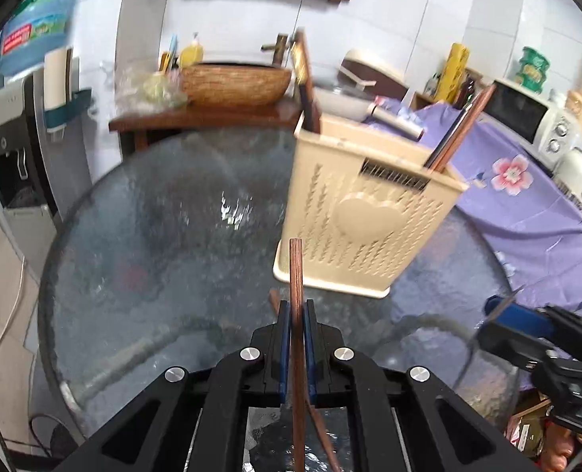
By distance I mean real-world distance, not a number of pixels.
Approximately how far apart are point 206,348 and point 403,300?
225 mm

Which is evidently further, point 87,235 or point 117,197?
point 117,197

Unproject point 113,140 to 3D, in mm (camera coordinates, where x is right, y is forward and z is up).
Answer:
(-622, 641, 339)

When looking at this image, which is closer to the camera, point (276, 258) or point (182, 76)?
point (276, 258)

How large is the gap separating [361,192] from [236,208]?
20.6 centimetres

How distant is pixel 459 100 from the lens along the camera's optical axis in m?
0.77

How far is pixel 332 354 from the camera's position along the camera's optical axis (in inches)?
3.01

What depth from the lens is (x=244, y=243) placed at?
0.947ft

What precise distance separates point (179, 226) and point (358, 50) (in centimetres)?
96.9

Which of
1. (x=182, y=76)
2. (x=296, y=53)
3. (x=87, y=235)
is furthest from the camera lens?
(x=182, y=76)

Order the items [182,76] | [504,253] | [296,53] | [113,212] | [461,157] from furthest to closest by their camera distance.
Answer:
[461,157], [182,76], [504,253], [113,212], [296,53]

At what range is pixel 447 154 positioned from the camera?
0.615 ft

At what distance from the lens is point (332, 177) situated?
6.64 inches

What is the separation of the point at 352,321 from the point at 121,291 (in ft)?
0.80

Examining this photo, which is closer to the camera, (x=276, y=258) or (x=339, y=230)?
(x=339, y=230)

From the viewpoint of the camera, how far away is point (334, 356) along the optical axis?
75 mm

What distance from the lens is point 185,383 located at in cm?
6.1

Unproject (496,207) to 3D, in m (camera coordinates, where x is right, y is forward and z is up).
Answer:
(0.635, 0.556, 0.095)

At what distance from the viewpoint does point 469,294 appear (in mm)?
290

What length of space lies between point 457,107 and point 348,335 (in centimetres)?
111.7

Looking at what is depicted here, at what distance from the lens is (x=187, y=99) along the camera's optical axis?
26.00 inches

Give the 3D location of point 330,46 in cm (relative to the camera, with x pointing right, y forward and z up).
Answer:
(16.9, 85.8, 87.1)

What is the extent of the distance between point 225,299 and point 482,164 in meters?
0.93
